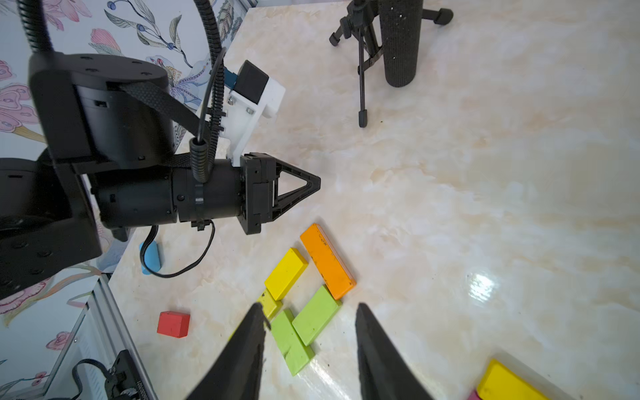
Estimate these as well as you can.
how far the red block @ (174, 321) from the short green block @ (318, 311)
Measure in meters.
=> 0.264
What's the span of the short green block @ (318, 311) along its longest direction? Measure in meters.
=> 0.061
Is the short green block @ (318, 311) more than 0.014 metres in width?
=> yes
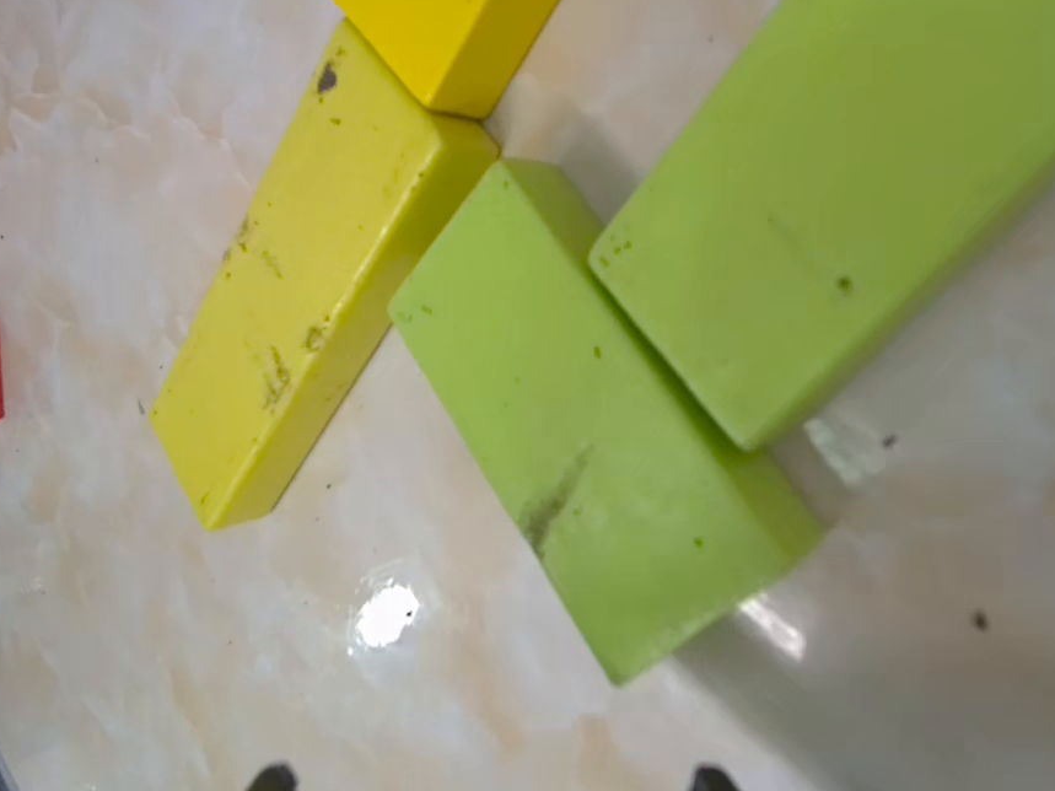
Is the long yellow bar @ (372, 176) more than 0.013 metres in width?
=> yes
